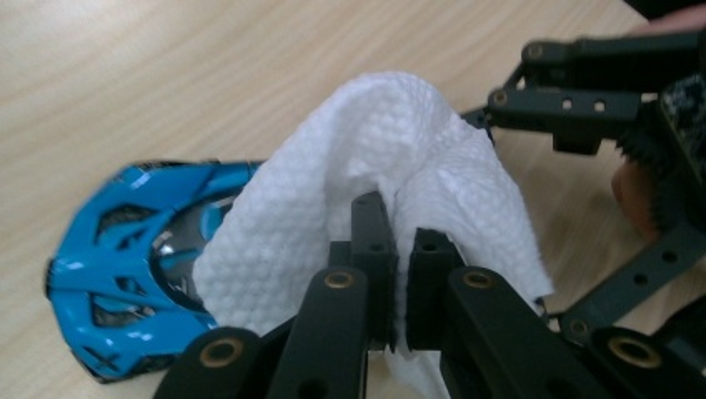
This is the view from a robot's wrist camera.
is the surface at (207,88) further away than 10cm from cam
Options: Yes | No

Yes

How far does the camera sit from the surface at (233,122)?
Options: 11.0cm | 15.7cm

15.7cm

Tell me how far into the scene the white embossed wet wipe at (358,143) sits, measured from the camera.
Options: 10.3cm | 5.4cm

10.3cm

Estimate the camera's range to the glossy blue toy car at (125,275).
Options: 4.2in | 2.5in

4.2in

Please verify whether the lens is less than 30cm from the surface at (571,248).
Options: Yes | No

Yes

